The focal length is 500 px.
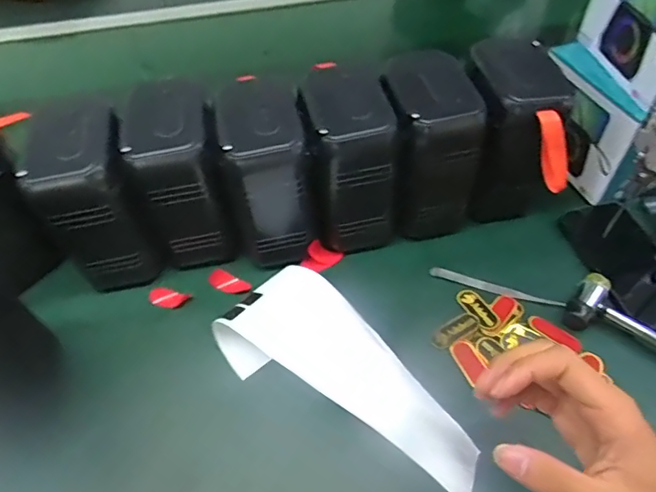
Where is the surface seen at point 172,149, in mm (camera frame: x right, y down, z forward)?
(-128, -79, 413)

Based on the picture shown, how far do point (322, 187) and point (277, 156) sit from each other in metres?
0.063

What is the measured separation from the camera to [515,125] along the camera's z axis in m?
0.446

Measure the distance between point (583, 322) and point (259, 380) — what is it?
306 millimetres

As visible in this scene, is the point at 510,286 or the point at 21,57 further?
the point at 21,57

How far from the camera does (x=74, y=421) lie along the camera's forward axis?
17.27 inches

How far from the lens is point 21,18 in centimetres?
97.6

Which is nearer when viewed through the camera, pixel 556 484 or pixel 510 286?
pixel 556 484

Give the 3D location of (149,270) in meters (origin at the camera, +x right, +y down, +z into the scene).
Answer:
(-0.178, 0.025, 0.497)

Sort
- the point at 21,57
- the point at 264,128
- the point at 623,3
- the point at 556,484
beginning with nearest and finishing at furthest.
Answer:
the point at 556,484, the point at 264,128, the point at 623,3, the point at 21,57

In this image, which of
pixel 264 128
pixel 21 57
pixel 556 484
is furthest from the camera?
pixel 21 57

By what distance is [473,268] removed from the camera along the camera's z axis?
0.502 m

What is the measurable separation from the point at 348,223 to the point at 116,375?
0.848ft

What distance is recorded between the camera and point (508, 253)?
51.7cm

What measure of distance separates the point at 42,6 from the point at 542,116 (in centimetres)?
98.2

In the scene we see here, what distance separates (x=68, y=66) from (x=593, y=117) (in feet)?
2.753

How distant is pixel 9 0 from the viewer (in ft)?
3.111

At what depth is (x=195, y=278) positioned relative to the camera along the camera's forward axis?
1.640ft

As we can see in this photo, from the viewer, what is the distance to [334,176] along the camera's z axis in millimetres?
435

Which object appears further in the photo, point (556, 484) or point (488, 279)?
point (488, 279)

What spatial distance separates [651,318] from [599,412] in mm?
379

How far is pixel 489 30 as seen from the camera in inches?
43.09

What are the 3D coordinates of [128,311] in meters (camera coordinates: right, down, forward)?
(-0.193, 0.063, 0.483)
